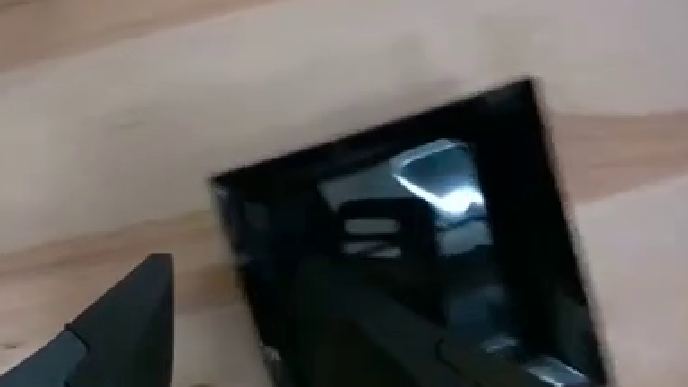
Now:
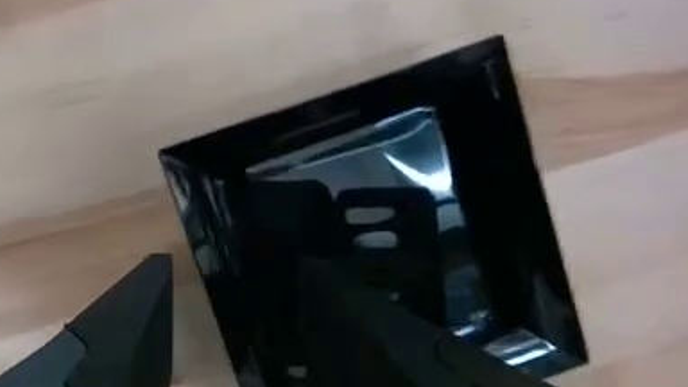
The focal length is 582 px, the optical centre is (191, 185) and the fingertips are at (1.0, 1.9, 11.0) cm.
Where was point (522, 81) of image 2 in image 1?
[550, 117]
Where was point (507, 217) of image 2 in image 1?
[537, 247]
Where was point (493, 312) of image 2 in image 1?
[519, 337]
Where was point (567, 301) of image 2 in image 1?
[594, 329]
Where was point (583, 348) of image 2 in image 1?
[603, 372]
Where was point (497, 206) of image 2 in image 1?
[525, 235]
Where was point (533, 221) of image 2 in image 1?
[557, 249]
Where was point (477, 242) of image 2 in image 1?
[506, 269]
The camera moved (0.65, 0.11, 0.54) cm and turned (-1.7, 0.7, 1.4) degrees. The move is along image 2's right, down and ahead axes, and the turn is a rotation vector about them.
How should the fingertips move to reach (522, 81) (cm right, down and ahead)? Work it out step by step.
Match in image 1: (550, 117)
Lens distortion: small
Corrected for the turn = (550, 117) rotated by (1.7, -0.7, -1.4) degrees = (540, 91)
Parallax in x = 540 - 522 = 18 px
Pixels from centre = 540 - 191 = 349 px
Depth = (focal length * move right - pixels from centre * move ahead) / parallax = (582 * 0.65 - 349 * 0.54) / 18 = (378.3 - 188.46) / 18 = 189.84 / 18 = 10.5 cm
Right of the camera = (x - centre x) * depth / focal length = (522 - 191) * 10.5 / 582 = 6.0 cm
Down from the camera = (y - centre y) * depth / focal length = (81 - 185) * 10.5 / 582 = -1.9 cm
From the fingertips = (right, down, depth) - fingertips = (6.0, -1.9, 10.5) - (1.0, 1.9, 11.0) = (5.0, -3.8, -0.5) cm
Between the fingers? no
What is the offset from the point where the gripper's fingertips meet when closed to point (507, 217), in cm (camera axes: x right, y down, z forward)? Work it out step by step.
Match in image 1: (537, 247)
Lens distortion: small
Corrected for the turn = (537, 247) rotated by (1.7, -0.7, -1.4) degrees = (528, 221)
Parallax in x = 528 - 507 = 21 px
Pixels from centre = 528 - 191 = 337 px
Depth = (focal length * move right - pixels from centre * move ahead) / parallax = (582 * 0.65 - 337 * 0.54) / 21 = (378.3 - 181.98) / 21 = 196.32 / 21 = 9.3 cm
Right of the camera = (x - centre x) * depth / focal length = (507 - 191) * 9.3 / 582 = 5.0 cm
Down from the camera = (y - centre y) * depth / focal length = (217 - 185) * 9.3 / 582 = 0.5 cm
From the fingertips = (right, down, depth) - fingertips = (5.0, 0.5, 9.3) - (1.0, 1.9, 11.0) = (4.0, -1.4, -1.7) cm
Between the fingers? no
